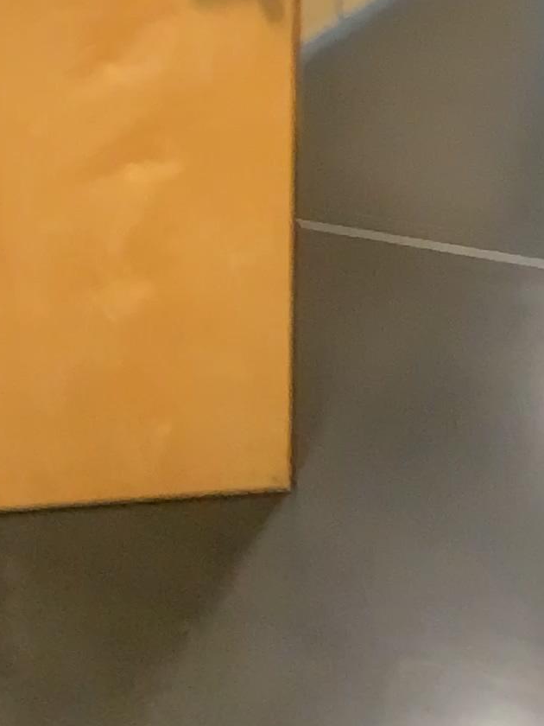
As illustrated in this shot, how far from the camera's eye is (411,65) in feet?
14.8

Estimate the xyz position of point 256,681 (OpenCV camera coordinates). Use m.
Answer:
(-0.02, 0.46, 2.09)

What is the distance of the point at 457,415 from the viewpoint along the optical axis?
105 inches

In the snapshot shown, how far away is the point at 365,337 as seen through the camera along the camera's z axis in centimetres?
291

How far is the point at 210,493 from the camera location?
247cm

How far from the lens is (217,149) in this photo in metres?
2.15

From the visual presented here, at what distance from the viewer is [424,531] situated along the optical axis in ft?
7.78

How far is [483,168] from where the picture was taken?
3.70 metres

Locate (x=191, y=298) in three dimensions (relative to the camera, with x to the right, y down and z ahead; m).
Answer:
(-0.13, -0.11, 2.29)

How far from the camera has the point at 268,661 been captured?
2.12 metres

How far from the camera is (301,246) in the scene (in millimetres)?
3244
